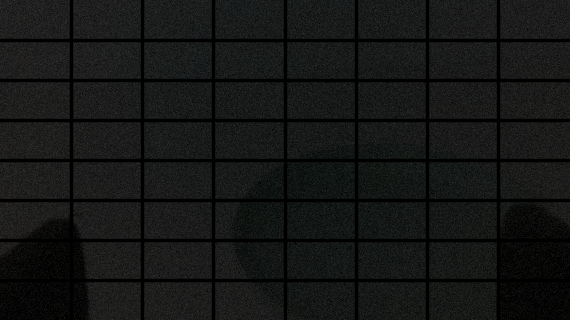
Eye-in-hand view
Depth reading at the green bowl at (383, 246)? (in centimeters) About 41.1 cm.
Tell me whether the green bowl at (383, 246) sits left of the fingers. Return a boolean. False
